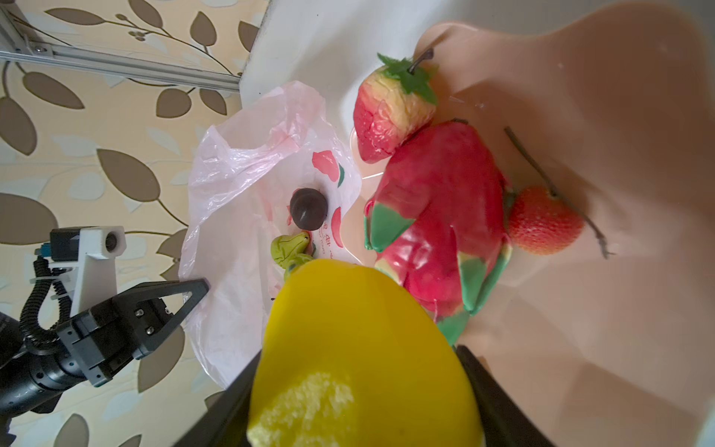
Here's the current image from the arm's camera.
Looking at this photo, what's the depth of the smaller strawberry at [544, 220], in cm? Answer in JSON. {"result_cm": 14.2}
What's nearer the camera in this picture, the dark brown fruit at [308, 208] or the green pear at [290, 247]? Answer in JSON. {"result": "dark brown fruit"}
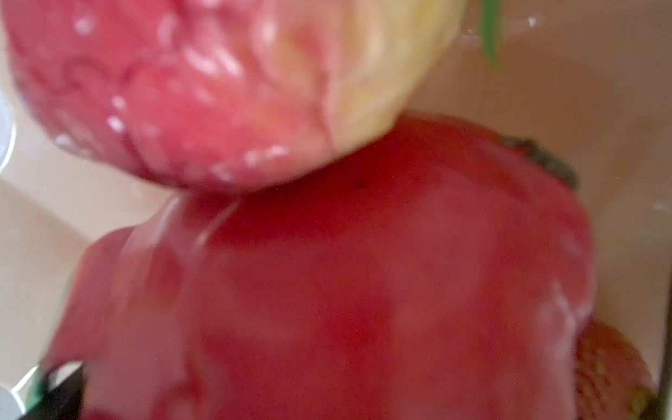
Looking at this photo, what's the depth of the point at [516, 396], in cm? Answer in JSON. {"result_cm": 6.4}
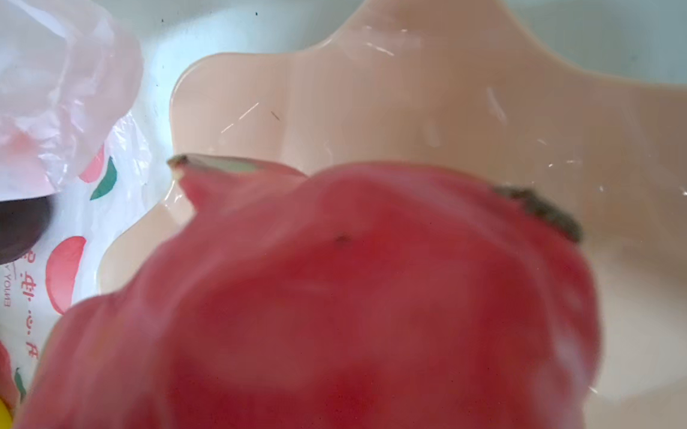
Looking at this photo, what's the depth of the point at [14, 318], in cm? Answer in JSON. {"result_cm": 27.1}
